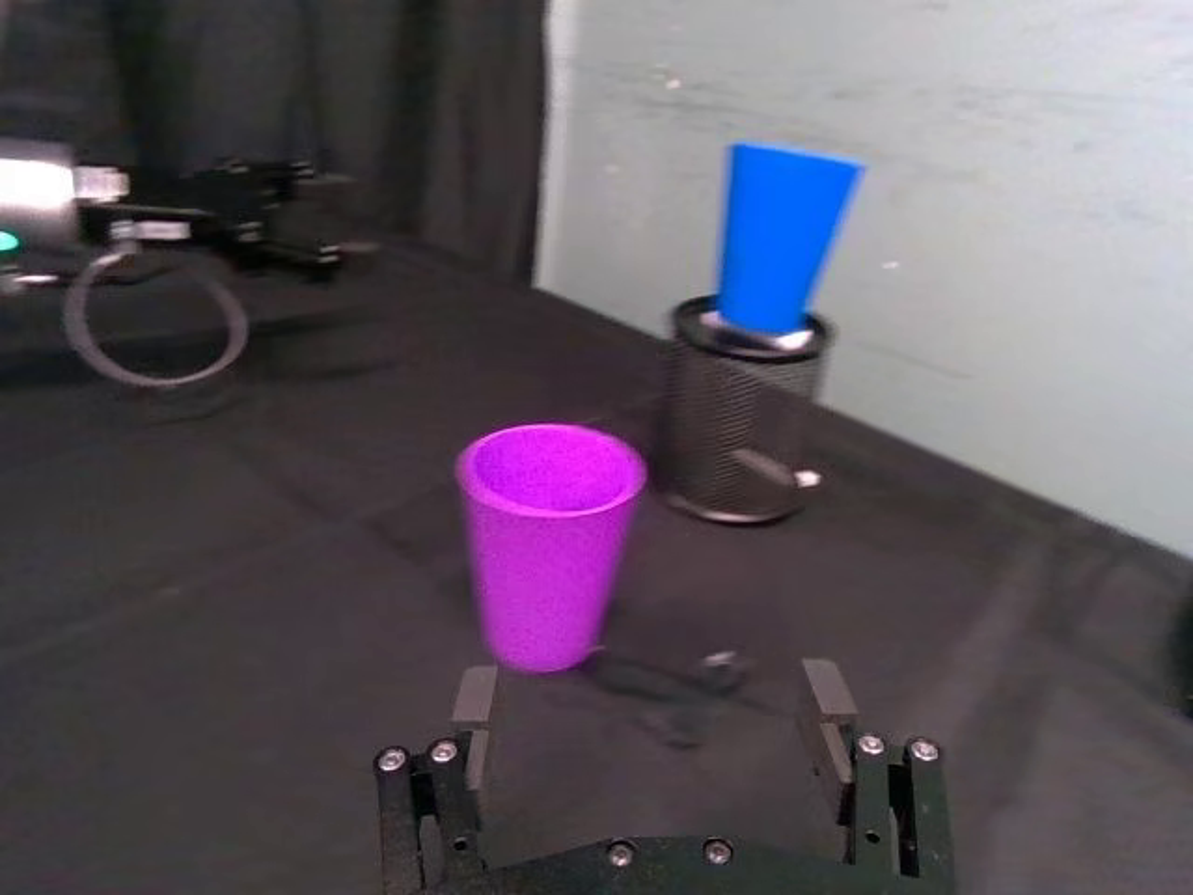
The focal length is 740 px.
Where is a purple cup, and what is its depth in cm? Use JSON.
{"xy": [550, 541], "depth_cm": 24.4}
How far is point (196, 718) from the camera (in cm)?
25.3
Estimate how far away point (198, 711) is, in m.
0.256
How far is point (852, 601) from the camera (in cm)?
34.5
